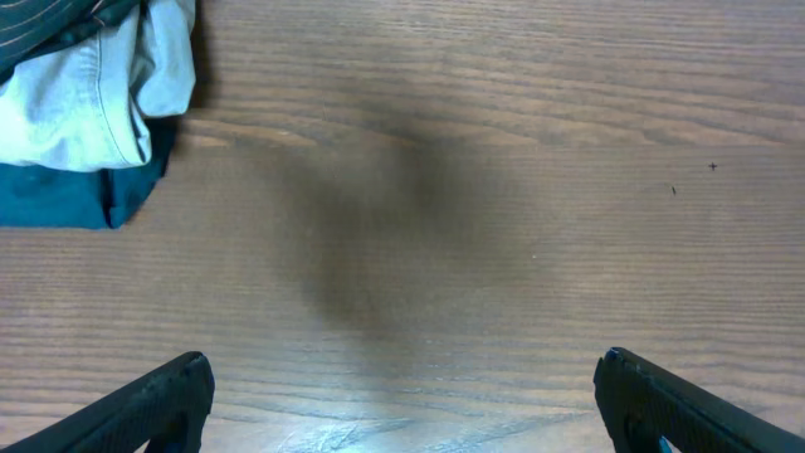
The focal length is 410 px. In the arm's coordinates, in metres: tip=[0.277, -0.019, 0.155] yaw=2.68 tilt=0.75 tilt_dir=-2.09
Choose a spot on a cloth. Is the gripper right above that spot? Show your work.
Cloth: at (82, 95)
Spot straight below the gripper: (389, 359)
Gap right in the image ~ -0.174 m
Gap up in the image ~ 0.138 m
Image right, in the arm's axes = (cos(yaw), sin(yaw)) = (cos(2.68), sin(2.68)) = (-0.895, 0.445)
Image up, in the arm's axes = (-sin(yaw), cos(yaw)) = (-0.445, -0.895)
Move = gap right * image right + gap up * image up = -0.174 * (-0.895, 0.445) + 0.138 * (-0.445, -0.895) = (0.094, -0.201) m
New position = tip + move = (0.277, -0.019) + (0.094, -0.201) = (0.371, -0.220) m
Distance to move = sqrt(0.094**2 + (-0.201)**2) = 0.222 m
Lined up (within 0.02 m)? 0.222 >= 0.02, so no
